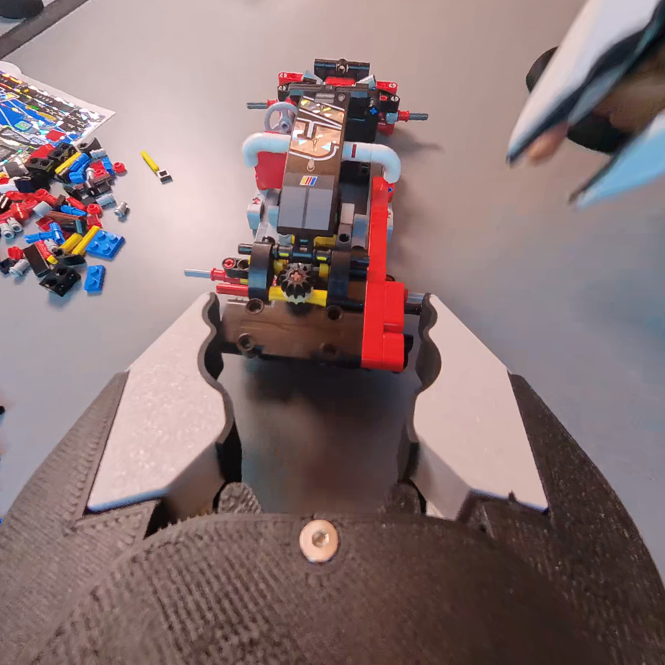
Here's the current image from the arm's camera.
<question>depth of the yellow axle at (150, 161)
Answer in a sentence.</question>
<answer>The depth is 8.6 inches.</answer>
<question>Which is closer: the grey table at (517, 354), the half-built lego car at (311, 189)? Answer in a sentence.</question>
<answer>The nearer one is the half-built lego car.</answer>
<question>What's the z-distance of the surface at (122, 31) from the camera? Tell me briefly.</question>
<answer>Approximately 11.5 inches.</answer>
